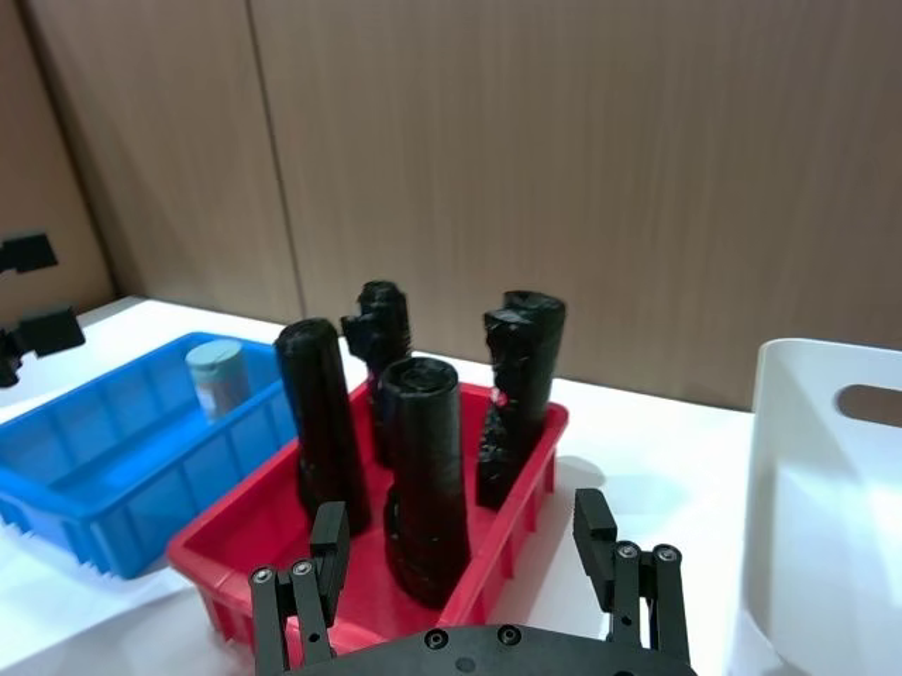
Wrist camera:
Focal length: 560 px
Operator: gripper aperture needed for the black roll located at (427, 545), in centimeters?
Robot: Looks like 3.9cm.
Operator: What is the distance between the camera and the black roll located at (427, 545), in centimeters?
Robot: 32.6cm or so.
